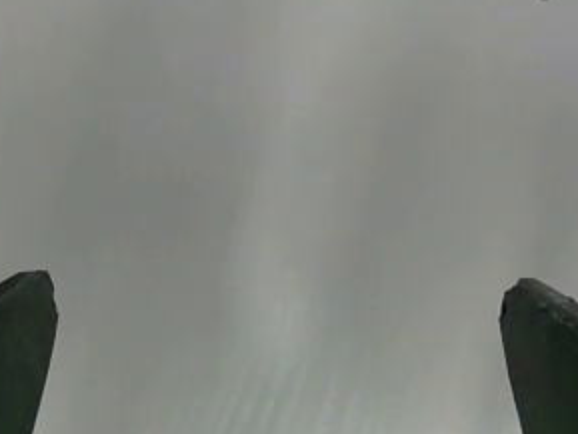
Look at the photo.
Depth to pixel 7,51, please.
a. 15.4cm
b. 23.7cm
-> b
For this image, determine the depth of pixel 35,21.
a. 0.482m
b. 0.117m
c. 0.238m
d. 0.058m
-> c
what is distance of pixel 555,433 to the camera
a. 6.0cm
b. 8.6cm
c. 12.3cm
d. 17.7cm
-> c
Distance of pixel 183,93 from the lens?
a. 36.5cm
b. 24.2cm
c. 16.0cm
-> b
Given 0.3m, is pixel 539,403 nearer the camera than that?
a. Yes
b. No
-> a
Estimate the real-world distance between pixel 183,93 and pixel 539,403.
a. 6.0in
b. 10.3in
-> a
